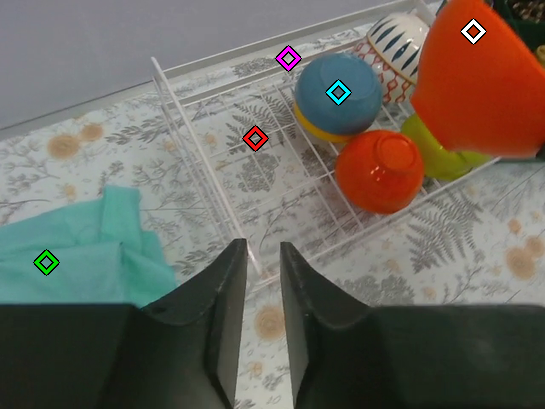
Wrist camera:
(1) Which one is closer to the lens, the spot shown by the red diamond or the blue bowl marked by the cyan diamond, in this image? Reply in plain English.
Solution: Between the spot shown by the red diamond and the blue bowl marked by the cyan diamond, the one closer to the camera is the blue bowl marked by the cyan diamond.
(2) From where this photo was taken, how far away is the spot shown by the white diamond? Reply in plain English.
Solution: The spot shown by the white diamond is at a depth of 16.4 cm.
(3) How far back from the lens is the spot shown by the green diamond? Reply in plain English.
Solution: In camera coordinates, the spot shown by the green diamond has a depth of 36.3 cm.
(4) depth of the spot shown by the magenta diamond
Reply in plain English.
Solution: The distance between the lens and the spot shown by the magenta diamond is 54.8 cm.
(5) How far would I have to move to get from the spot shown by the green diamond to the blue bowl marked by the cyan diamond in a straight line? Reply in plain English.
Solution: distance from the spot shown by the green diamond to the blue bowl marked by the cyan diamond is roughly 38.5 cm
